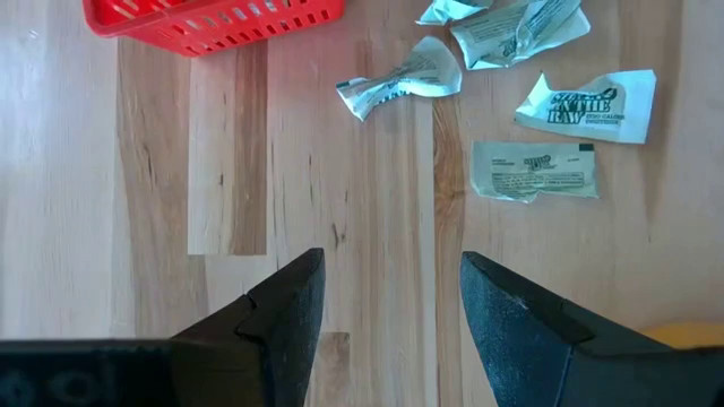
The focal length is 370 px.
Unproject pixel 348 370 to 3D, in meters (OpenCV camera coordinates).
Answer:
(-0.008, 0.083, 0.186)

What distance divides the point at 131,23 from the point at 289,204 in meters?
0.10

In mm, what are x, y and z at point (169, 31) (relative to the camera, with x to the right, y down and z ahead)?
(-85, -76, 157)

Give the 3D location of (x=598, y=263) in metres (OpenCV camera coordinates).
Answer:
(0.115, 0.028, 0.178)

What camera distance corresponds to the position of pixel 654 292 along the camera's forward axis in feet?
0.57

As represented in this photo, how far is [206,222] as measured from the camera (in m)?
0.20

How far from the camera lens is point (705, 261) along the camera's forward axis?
17.4 cm

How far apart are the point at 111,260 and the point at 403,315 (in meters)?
0.16

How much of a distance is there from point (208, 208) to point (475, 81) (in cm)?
15.5

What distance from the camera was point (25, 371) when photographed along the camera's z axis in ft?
0.12

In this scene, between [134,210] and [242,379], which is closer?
[242,379]

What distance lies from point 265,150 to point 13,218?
5.94 inches

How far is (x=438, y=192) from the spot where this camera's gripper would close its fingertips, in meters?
0.09

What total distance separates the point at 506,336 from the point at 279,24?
0.17m

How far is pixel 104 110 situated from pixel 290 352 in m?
0.20

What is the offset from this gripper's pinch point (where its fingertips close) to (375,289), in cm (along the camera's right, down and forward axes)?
(-0.5, 2.3, 7.7)

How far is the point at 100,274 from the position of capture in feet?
0.65

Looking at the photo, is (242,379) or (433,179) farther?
(433,179)

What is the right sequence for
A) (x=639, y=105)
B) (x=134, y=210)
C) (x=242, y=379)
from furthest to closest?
1. (x=134, y=210)
2. (x=639, y=105)
3. (x=242, y=379)

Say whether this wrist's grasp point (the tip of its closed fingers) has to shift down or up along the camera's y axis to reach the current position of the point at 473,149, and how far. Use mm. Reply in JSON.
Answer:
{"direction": "up", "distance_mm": 48}

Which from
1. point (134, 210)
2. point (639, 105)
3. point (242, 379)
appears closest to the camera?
point (242, 379)

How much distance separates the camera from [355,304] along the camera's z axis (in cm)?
18.7

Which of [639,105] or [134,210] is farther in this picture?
[134,210]

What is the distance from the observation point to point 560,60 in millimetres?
184

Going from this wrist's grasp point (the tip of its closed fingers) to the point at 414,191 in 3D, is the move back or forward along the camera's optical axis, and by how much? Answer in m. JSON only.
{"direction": "forward", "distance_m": 0.078}

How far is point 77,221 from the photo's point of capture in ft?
0.66

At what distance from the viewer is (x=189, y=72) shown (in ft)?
0.66
